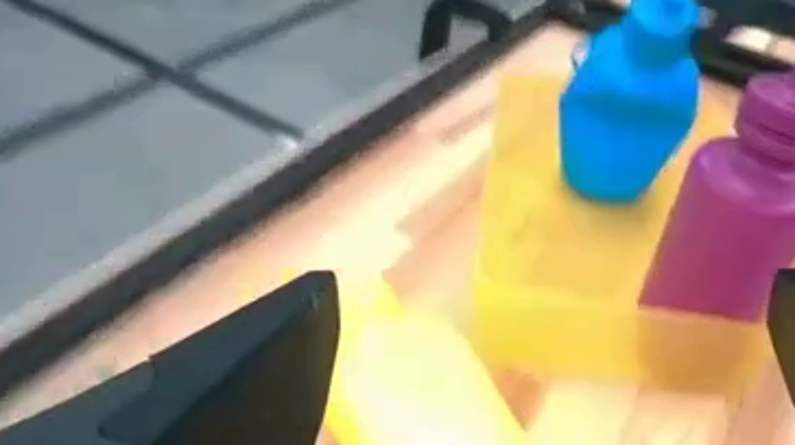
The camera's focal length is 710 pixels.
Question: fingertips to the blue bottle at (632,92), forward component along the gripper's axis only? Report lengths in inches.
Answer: 14.6

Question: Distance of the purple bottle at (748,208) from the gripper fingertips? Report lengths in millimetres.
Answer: 266

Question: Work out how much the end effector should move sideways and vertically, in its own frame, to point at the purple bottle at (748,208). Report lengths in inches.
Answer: right 4.4, then down 3.1

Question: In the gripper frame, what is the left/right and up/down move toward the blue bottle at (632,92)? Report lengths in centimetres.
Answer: right 7.6, then down 5.3

